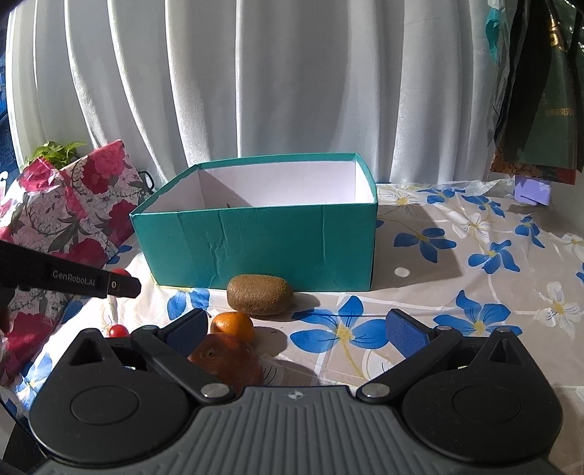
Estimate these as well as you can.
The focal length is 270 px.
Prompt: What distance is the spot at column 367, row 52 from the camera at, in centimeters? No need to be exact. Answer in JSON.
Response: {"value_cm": 43}

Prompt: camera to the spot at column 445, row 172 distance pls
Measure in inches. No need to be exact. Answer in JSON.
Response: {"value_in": 21}

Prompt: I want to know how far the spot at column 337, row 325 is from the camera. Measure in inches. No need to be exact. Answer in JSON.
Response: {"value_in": 11}

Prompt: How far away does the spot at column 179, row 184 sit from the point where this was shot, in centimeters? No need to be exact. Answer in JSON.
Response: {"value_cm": 40}

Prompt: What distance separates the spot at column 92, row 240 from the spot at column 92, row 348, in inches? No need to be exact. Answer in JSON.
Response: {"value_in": 17}

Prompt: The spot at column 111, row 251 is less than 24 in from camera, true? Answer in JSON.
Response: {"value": true}

